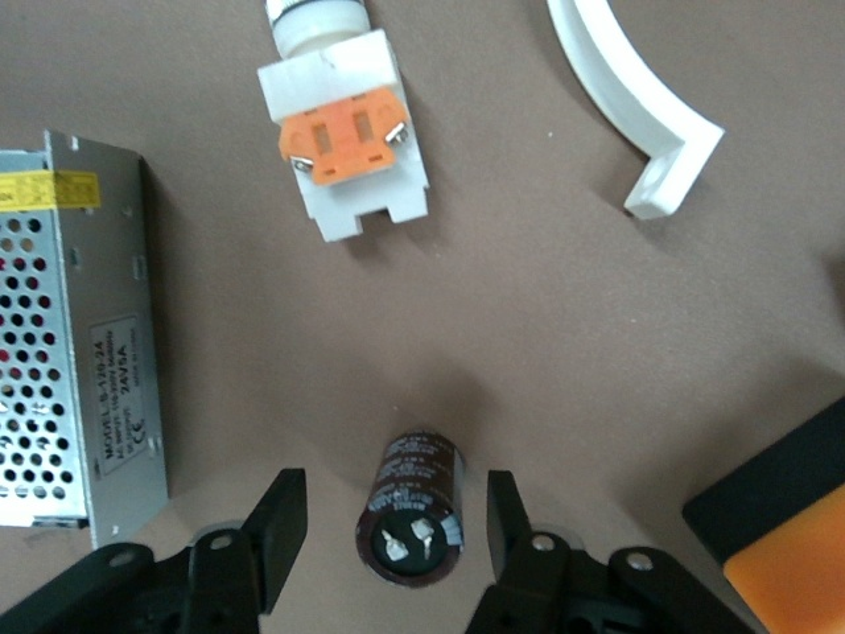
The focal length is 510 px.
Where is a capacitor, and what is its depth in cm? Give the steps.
Position in the image: (412, 509)
Edges: (371, 492), (462, 525)
Apparent span = √((462 − 371)² + (525 − 492)²) = 97 px
True span ≈ 2.6 cm
Distance = focal length × true span / apparent span = 510 × 2.6 / 97 = 13.7 cm
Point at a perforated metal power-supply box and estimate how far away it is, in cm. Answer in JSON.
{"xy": [74, 337], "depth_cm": 14.2}
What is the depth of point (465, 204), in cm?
16.5
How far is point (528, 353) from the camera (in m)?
0.171
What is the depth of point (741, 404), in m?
0.169
